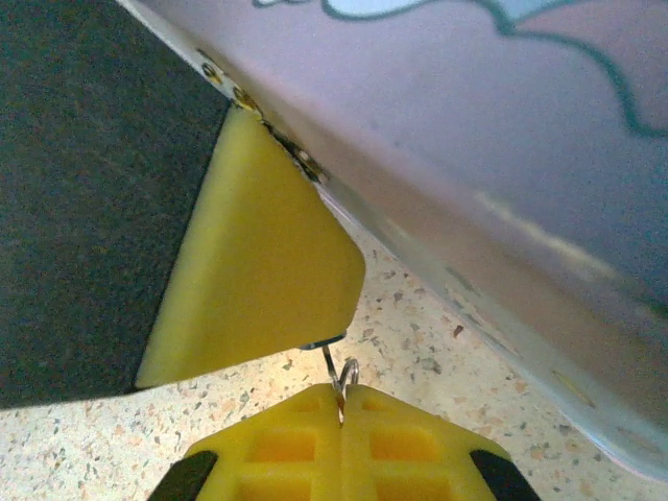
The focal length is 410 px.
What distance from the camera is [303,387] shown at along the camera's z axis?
0.404 feet

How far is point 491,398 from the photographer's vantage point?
0.335 ft

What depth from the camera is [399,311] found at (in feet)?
0.397

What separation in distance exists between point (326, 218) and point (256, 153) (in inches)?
0.69

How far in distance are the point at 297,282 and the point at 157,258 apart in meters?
0.022

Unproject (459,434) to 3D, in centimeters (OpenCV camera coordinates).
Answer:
(2.1, 3.0, 6.8)

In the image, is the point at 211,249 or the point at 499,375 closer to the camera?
the point at 211,249

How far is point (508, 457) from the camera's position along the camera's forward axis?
0.062m

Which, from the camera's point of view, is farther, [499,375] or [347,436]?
[499,375]

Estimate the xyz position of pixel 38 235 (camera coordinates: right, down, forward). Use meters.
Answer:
(-0.032, -0.002, 0.043)

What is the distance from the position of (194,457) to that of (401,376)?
65 mm

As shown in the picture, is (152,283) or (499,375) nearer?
(152,283)

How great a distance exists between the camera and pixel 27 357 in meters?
0.043

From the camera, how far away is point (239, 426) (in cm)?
7.2

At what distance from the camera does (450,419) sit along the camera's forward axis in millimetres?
104

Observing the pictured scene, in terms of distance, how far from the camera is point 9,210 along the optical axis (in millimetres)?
42

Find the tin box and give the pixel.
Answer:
(501, 157)

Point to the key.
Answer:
[346, 373]
